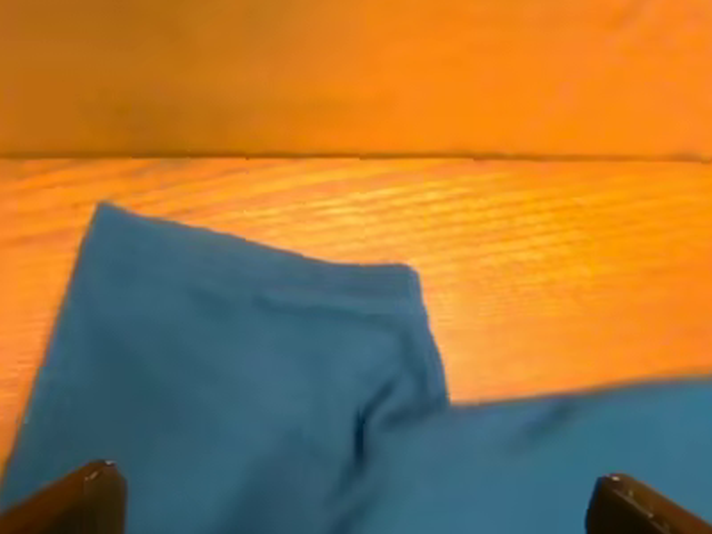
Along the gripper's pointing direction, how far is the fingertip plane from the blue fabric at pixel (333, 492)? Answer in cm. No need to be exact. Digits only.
12

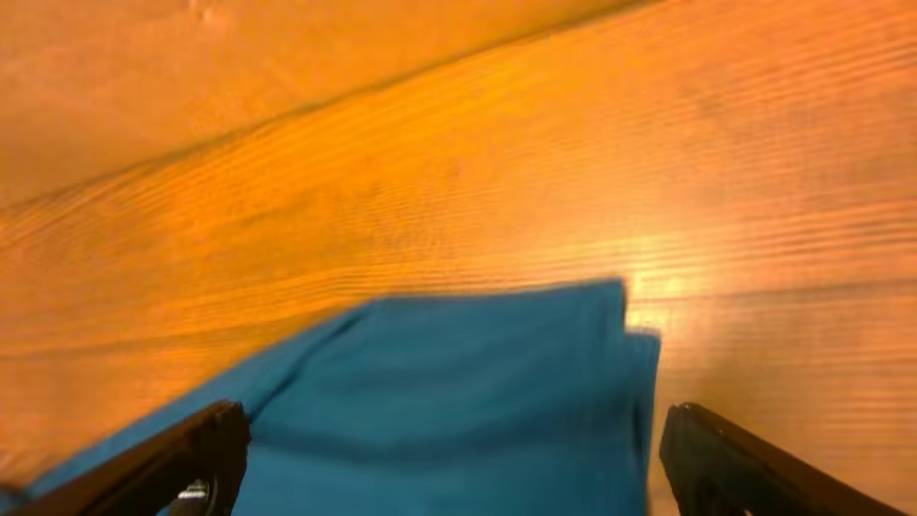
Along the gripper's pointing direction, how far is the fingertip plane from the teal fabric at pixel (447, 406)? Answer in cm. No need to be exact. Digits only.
14

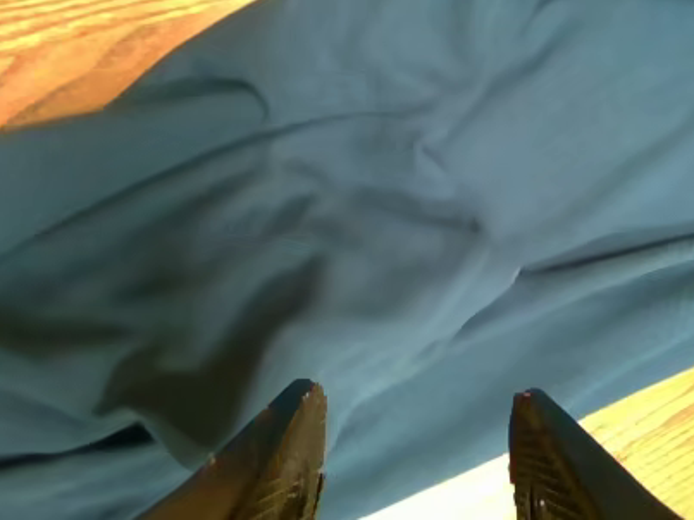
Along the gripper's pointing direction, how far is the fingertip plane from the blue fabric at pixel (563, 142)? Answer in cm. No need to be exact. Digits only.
21

